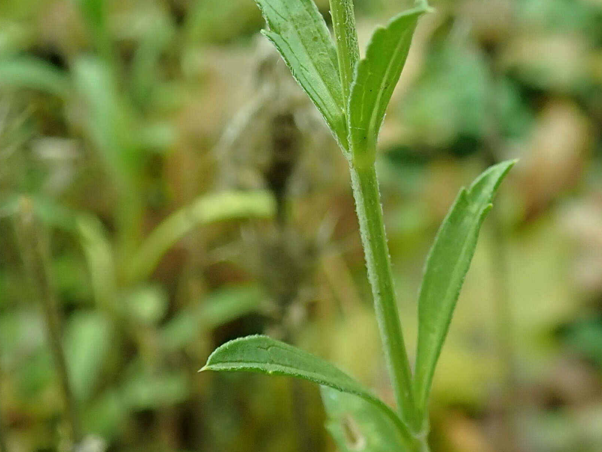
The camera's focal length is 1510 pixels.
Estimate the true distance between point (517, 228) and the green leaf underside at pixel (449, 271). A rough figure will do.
28cm
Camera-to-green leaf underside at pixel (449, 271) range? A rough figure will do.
22cm
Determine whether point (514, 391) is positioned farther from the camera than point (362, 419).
Yes
